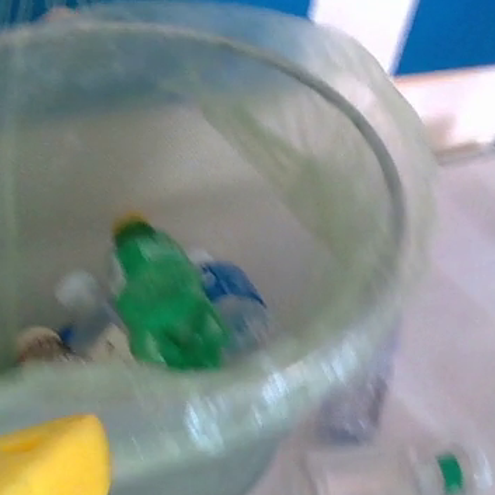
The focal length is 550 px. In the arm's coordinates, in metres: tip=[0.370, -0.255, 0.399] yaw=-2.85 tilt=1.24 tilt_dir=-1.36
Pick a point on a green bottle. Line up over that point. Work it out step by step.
Green bottle: at (161, 302)
Spot straight below the gripper: below the picture
Error right in the picture ≈ -0.065 m
Error up in the picture ≈ 0.183 m
Picture right, in the arm's axes = (cos(yaw), sin(yaw)) = (cos(-2.85), sin(-2.85)) = (-0.958, -0.287)
Picture up, in the arm's axes = (-sin(yaw), cos(yaw)) = (0.287, -0.958)
Move = error right × picture right + error up × picture up = -0.065 × (-0.958, -0.287) + 0.183 × (0.287, -0.958) = (0.115, -0.157) m
Target = tip + move = (0.370, -0.255) + (0.115, -0.157) = (0.485, -0.412) m
Distance to move = √(0.115² + (-0.157)²) = 0.195 m
Already lined up (within 0.02 m)? 0.195 ≥ 0.02, so no
